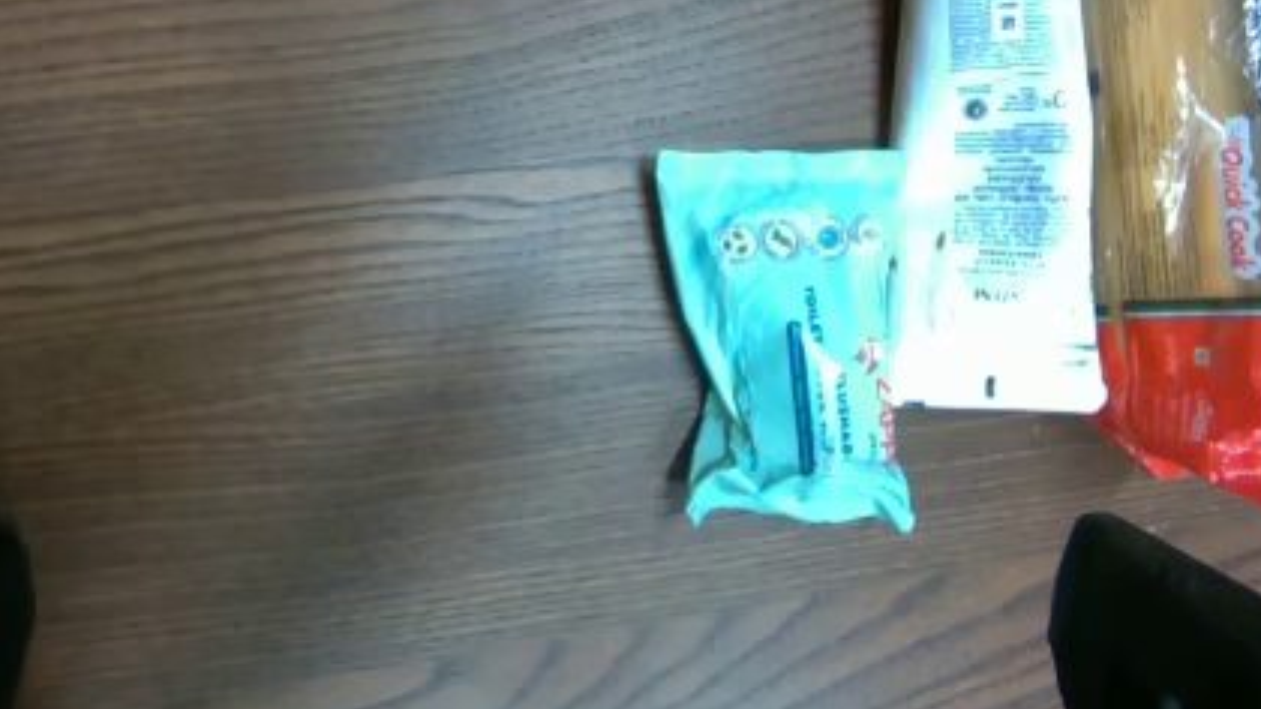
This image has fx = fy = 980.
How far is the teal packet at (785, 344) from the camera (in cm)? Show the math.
Physical span ≈ 12.1 cm
Opposite edges: (779, 153), (791, 514)
Span in pixels = √((791 − 779)² + (514 − 153)²) = 361 px
Distance from the camera = focal length × physical span ÷ span in pixels = 980 × 12.1 ÷ 361 = 32.8 cm
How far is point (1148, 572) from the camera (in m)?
0.08
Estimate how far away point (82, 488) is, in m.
0.32
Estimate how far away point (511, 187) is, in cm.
33.8
